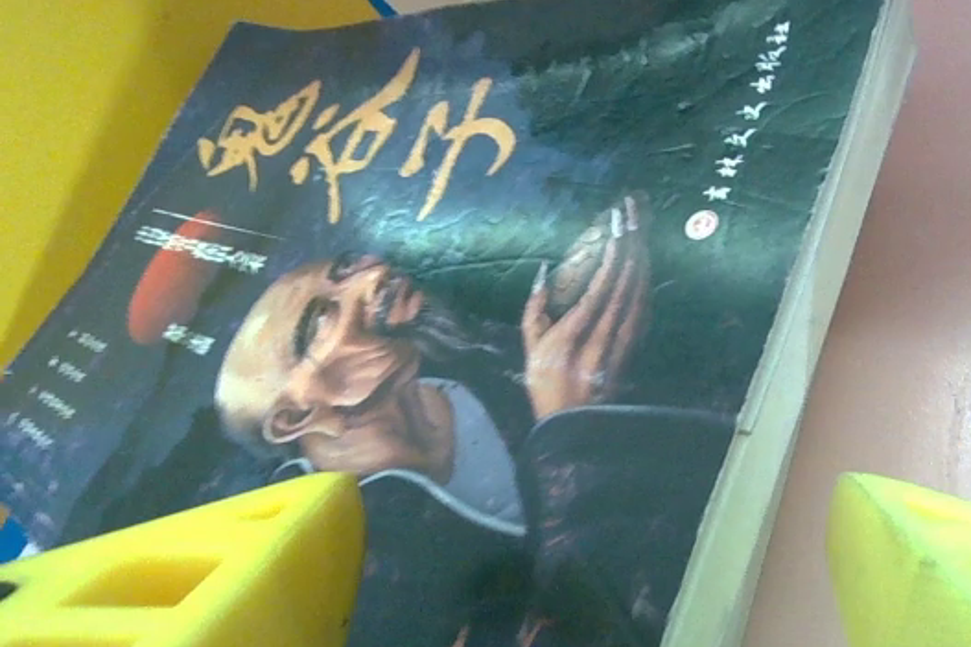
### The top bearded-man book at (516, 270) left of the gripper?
yes

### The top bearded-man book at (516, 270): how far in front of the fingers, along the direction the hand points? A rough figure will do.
about 4 centimetres

